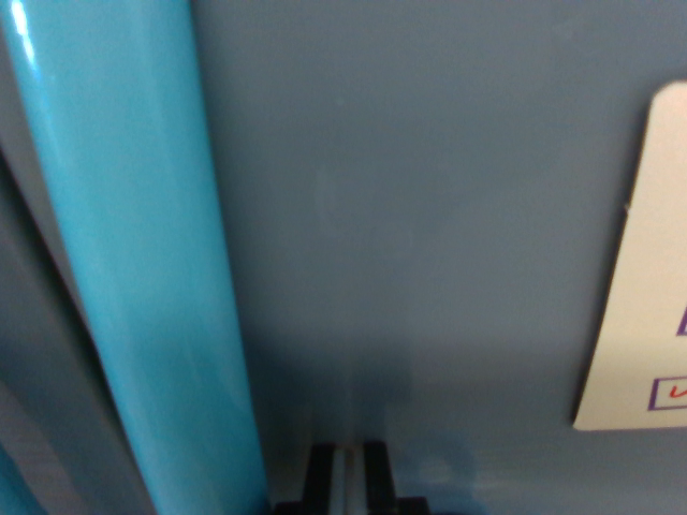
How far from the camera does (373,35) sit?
10.8 cm

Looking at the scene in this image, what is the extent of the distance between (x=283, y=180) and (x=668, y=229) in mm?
72

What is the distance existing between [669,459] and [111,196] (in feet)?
0.449

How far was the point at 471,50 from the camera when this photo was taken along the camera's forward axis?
0.358 ft

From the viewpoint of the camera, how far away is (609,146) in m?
0.117

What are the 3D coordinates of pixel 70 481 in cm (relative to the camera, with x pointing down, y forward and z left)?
(5.3, 16.3, 6.8)

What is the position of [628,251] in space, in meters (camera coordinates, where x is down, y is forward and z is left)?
(-0.002, 0.127, -0.054)

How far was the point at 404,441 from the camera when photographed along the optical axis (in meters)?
0.152

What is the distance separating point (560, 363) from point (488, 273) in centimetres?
2.9

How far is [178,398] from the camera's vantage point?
12.2cm

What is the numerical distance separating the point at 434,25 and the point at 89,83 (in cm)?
5.4

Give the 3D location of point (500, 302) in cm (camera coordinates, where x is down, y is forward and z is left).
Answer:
(0.8, 13.3, -3.1)

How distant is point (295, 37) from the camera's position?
0.108 metres

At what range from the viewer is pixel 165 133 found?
0.102m

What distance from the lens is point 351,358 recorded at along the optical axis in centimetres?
14.0

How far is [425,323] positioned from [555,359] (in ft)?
0.098

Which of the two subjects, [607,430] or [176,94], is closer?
[176,94]

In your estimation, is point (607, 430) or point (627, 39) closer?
point (627, 39)

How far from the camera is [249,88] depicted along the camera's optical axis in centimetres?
11.1

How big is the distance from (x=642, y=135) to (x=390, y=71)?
0.151ft
